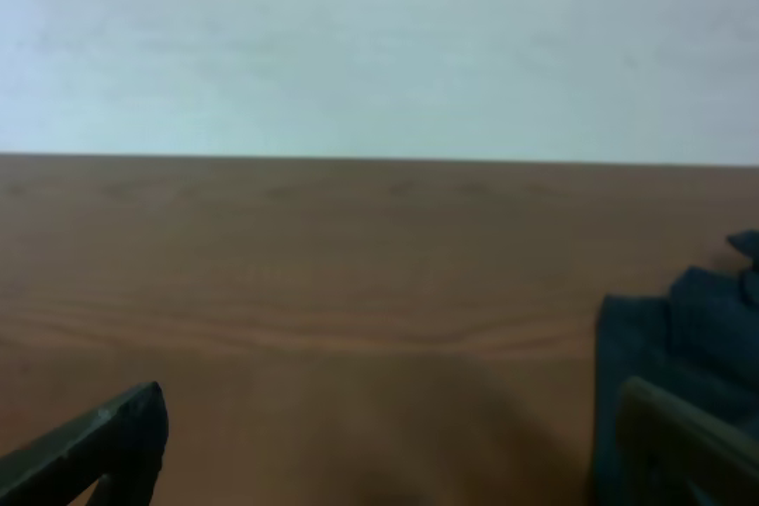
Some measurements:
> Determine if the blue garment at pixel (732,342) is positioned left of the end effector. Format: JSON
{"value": false}
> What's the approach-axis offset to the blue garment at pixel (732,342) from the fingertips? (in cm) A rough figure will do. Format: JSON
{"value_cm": 17}
